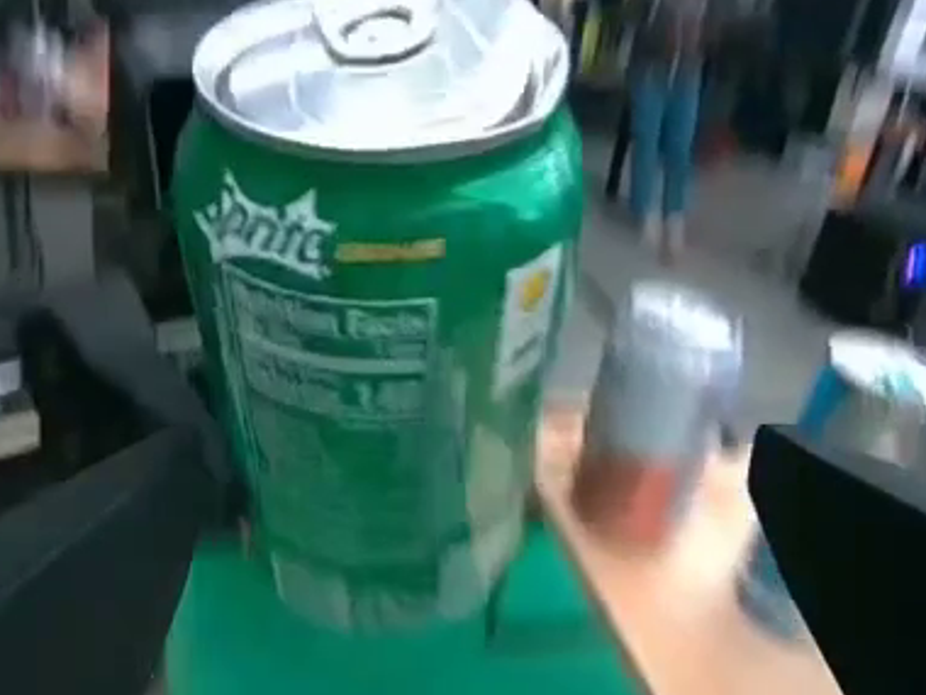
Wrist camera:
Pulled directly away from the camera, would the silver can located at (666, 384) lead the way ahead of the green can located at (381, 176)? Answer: yes
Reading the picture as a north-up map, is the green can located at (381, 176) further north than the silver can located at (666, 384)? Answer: yes
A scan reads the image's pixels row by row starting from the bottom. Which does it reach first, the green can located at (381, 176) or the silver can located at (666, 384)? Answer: the silver can
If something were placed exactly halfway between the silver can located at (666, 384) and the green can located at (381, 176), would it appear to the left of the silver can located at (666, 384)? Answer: yes
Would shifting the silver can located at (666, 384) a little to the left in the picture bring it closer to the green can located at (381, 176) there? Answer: yes
